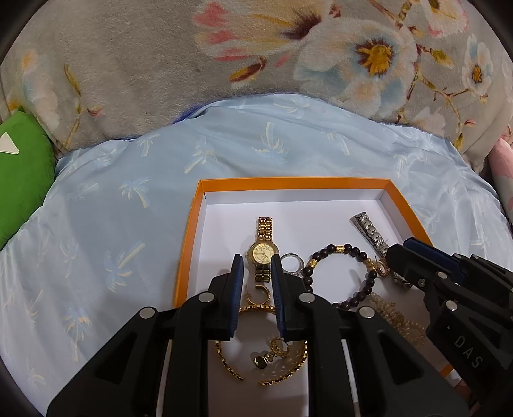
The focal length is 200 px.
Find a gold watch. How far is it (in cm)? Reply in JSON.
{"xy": [260, 252], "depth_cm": 14.5}
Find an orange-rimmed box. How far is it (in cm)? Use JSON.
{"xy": [310, 212], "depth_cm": 18.7}
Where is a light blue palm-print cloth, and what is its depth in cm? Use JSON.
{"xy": [96, 255], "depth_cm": 13.6}
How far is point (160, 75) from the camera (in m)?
0.210
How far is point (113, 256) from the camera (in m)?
0.139
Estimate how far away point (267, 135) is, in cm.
22.3
